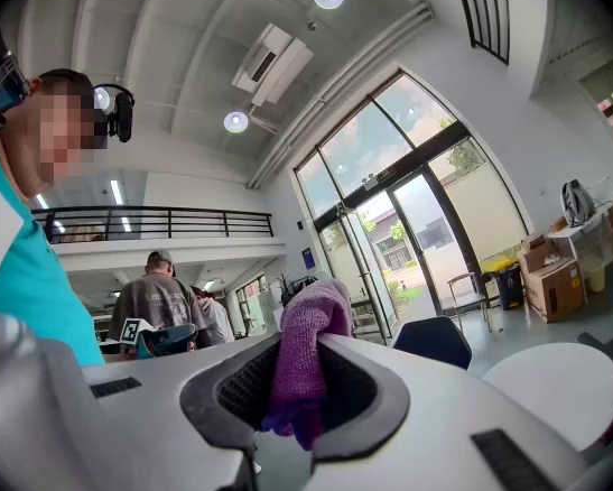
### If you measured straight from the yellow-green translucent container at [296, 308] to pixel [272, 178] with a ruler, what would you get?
no yellow-green translucent container visible

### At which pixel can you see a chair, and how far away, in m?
[434, 342], 0.73 m

